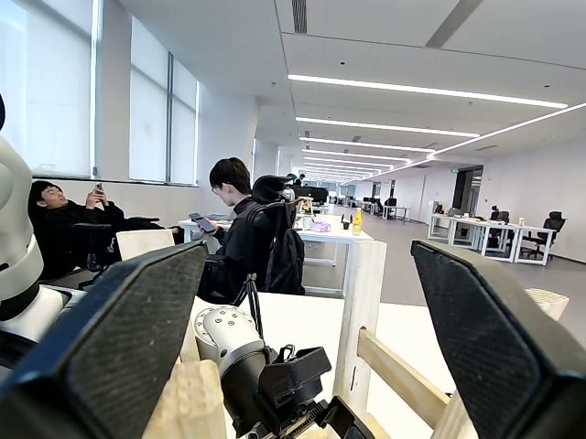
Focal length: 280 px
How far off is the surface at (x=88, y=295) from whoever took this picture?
6.1 cm.
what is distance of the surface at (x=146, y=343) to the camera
6.9 cm.
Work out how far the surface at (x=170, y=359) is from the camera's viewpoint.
8.1 cm.
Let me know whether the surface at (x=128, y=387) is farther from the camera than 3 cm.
Yes.
